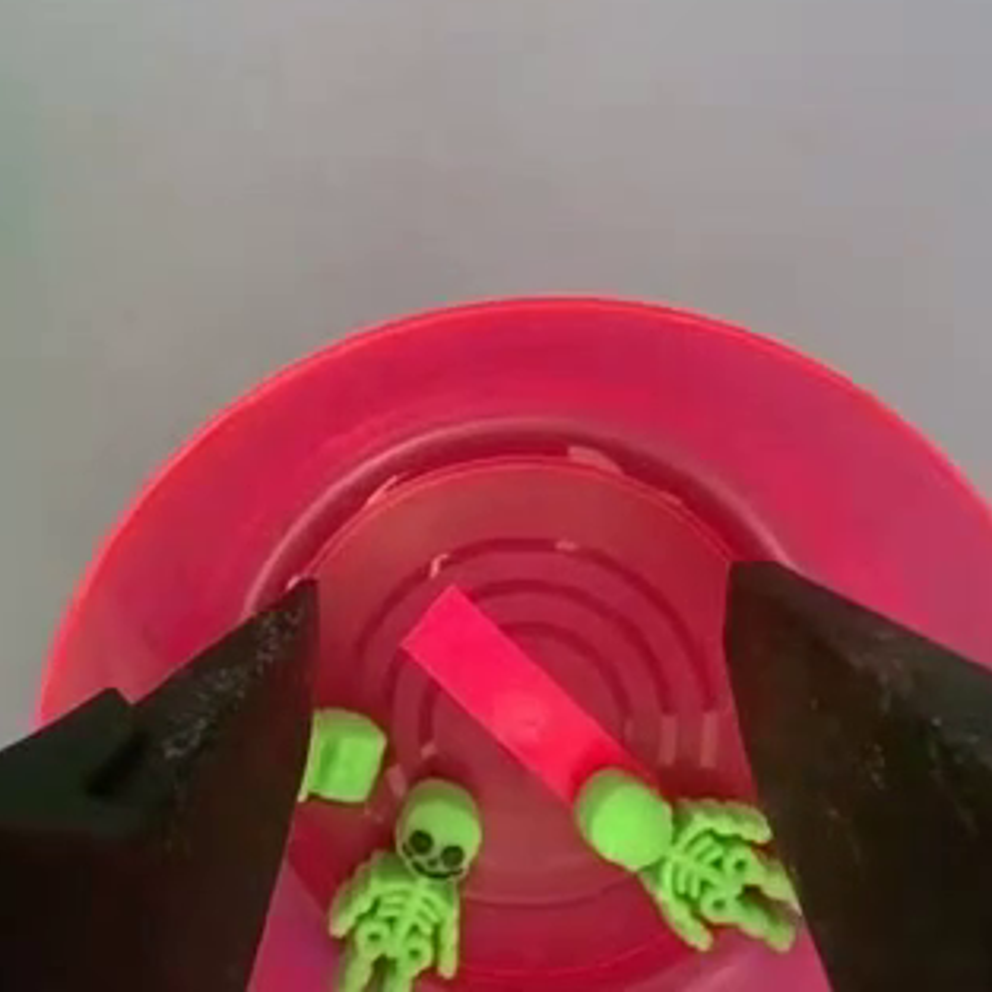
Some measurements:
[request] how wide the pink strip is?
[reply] around 0.012 meters
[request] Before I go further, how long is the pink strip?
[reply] around 0.034 meters
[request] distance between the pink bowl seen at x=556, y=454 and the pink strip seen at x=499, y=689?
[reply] around 0.036 meters
